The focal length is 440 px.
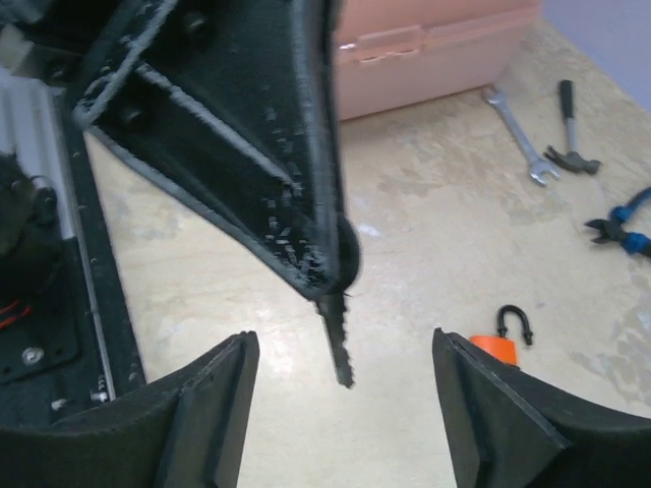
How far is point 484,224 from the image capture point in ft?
1.585

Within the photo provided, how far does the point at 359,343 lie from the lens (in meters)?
0.410

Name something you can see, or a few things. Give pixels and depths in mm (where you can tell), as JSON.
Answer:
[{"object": "orange padlock", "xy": [493, 349]}, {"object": "hammer", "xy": [570, 136], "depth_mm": 547}, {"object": "wrench", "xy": [516, 134], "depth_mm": 551}]

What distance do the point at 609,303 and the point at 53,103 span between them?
2.235 feet

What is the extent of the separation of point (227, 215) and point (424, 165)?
16.96 inches

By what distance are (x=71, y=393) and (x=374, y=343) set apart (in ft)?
0.865

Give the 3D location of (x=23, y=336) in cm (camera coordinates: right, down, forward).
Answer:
(-26.3, 8.0, 39.7)

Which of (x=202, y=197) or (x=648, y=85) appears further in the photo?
(x=648, y=85)

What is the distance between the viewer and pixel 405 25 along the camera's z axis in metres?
0.451

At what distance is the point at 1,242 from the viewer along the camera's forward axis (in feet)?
1.088

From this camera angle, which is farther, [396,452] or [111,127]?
[396,452]

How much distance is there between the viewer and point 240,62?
0.116 metres

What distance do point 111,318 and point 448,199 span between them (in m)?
0.368

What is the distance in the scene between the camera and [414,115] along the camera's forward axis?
22.37 inches

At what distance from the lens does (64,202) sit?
484 mm

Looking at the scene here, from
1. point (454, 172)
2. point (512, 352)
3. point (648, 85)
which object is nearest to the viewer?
point (512, 352)

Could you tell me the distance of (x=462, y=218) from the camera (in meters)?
0.487

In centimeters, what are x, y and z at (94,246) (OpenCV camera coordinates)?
(-23.3, 0.3, 45.9)
